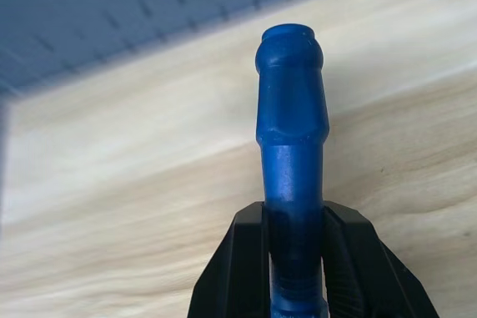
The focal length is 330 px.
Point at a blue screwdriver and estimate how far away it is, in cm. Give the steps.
Pixel: (289, 187)
Edges: (263, 183), (321, 182)
Size in pixels = √((321 − 263)² + (183 − 182)²) = 58 px
Real size ≈ 1.6 cm
Depth = focal length × real size / size in pixels = 330 × 1.6 / 58 = 9.1 cm
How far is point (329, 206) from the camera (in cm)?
9.6
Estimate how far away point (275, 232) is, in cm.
9.4
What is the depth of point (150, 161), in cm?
22.3
